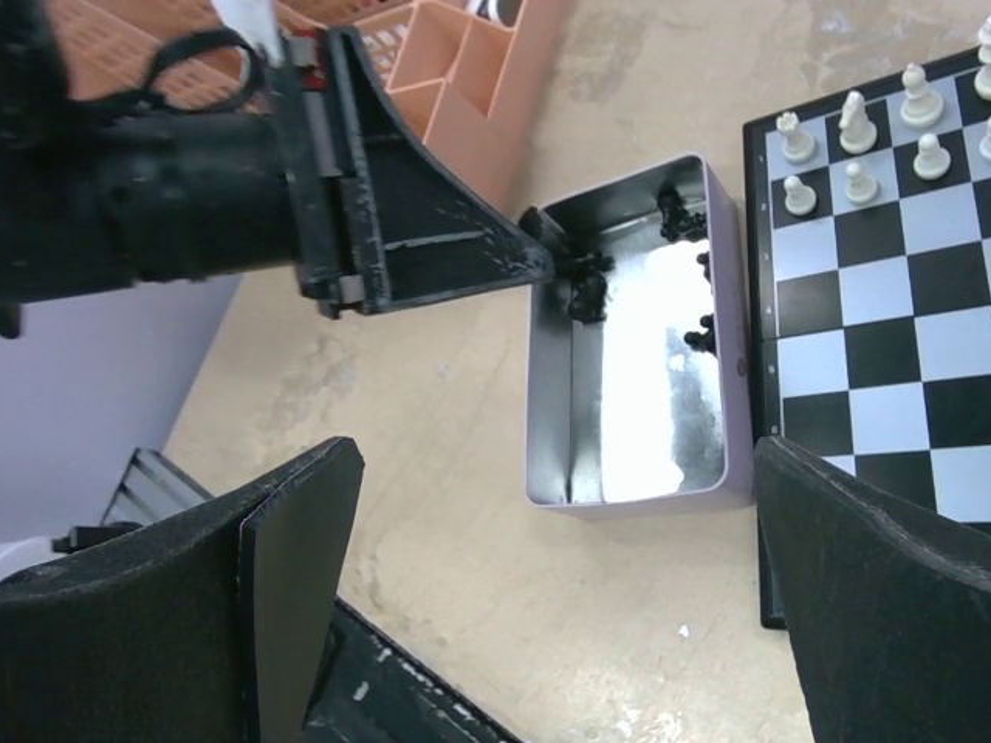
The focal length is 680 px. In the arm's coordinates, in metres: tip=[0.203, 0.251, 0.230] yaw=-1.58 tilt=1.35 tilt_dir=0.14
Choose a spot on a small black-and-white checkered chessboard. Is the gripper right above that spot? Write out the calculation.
Small black-and-white checkered chessboard: at (980, 325)
Spot straight below the gripper: (810, 566)
Offset right in the picture ≈ 0.090 m
Offset up in the picture ≈ 0.096 m
Picture right, in the arm's axes = (cos(yaw), sin(yaw)) = (cos(-1.58), sin(-1.58)) = (-0.009, -1.000)
Picture up, in the arm's axes = (-sin(yaw), cos(yaw)) = (1.000, -0.009)
Move = offset right · picture right + offset up · picture up = 0.090 · (-0.009, -1.000) + 0.096 · (1.000, -0.009) = (0.095, -0.091) m
Goal = tip + move = (0.203, 0.251) + (0.095, -0.091) = (0.298, 0.160) m
Length of the move = √(0.095² + (-0.091)²) = 0.132 m
Lined up (within 0.02 m)? 0.132 ≥ 0.02, so no
